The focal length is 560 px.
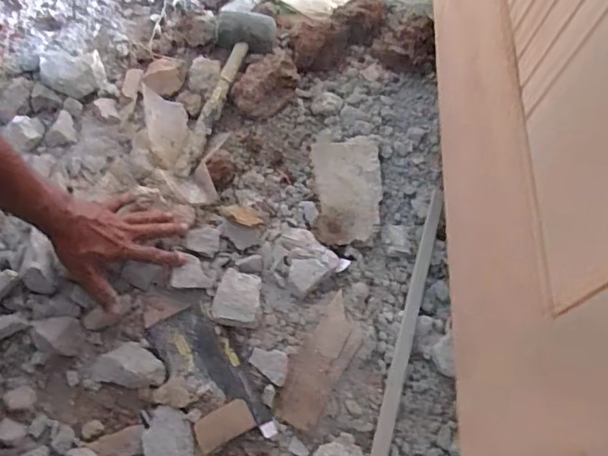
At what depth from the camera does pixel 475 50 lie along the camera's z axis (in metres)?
0.91

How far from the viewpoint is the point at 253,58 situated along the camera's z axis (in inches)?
35.23

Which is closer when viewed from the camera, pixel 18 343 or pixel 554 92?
pixel 554 92

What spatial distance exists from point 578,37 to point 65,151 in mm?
646

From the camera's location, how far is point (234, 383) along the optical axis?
65.6cm

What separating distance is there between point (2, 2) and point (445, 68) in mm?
746

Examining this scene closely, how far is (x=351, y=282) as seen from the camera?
74.7cm

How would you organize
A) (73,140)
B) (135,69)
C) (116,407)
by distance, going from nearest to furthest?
(116,407)
(73,140)
(135,69)

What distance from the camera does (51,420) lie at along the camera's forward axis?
0.63 meters

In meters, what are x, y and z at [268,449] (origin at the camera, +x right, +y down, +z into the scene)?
(-0.041, 0.258, 0.646)

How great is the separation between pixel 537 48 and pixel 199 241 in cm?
44.1

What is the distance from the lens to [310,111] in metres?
0.87

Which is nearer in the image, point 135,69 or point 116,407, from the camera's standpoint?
point 116,407

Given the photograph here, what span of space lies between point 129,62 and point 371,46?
1.291 ft

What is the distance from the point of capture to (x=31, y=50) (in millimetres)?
831

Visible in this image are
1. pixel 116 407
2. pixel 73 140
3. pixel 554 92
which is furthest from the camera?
pixel 73 140

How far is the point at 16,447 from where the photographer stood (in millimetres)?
601

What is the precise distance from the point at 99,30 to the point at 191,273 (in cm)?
47.7

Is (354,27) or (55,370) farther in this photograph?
(354,27)

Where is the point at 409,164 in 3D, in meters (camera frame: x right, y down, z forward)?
(0.159, -0.096, 0.859)

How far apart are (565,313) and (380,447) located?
12.39 inches

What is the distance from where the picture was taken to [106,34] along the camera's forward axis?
0.90m

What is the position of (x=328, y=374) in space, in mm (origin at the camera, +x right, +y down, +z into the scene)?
(29, 174, 664)
